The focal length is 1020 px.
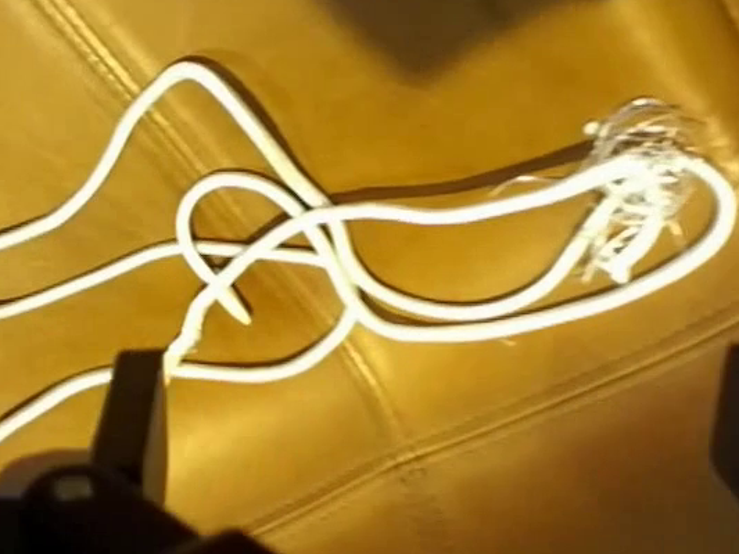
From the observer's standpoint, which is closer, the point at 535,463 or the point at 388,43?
the point at 388,43

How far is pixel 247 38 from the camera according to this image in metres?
0.405

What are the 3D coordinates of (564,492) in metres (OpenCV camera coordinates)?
(0.080, 0.089, 0.431)

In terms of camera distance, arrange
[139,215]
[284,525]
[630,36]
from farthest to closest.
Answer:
1. [284,525]
2. [139,215]
3. [630,36]

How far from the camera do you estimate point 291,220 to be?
43.9 centimetres

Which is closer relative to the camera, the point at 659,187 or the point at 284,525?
the point at 659,187

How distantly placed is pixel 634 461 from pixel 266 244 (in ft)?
0.576

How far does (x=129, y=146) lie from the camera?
430 millimetres

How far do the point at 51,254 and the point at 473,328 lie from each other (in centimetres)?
19.3

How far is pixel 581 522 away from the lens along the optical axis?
41.7 centimetres

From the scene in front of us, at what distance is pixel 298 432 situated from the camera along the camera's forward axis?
489 millimetres

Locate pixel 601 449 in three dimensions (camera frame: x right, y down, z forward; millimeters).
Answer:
(94, 71, 431)

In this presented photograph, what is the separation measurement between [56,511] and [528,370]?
0.365m

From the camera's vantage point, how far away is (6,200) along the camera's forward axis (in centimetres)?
44.1

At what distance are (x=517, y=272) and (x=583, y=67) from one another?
0.092m

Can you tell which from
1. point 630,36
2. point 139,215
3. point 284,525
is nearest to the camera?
point 630,36

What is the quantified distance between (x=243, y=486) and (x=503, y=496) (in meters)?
0.132

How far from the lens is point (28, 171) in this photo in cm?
43.5

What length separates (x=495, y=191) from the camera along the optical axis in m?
0.428

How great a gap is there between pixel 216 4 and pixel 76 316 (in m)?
0.163

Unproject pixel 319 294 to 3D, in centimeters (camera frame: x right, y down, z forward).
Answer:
(-2.3, 0.8, 46.0)

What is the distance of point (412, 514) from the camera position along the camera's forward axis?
0.469m

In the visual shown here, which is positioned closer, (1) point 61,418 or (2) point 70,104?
(2) point 70,104
